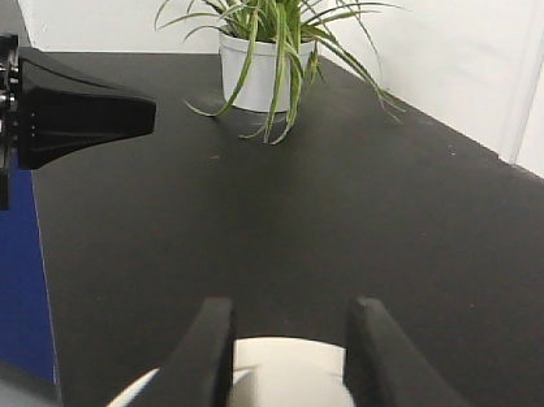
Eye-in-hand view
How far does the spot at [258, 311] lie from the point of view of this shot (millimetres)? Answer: Around 618 millimetres.
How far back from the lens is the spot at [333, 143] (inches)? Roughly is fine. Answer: Roughly 42 inches from the viewpoint.
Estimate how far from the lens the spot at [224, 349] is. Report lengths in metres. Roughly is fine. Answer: Estimated at 0.10 metres.
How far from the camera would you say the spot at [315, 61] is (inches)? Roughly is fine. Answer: Roughly 49 inches from the viewpoint.
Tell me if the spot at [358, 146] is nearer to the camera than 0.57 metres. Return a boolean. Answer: False
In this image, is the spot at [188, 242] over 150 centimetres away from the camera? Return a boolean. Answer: False
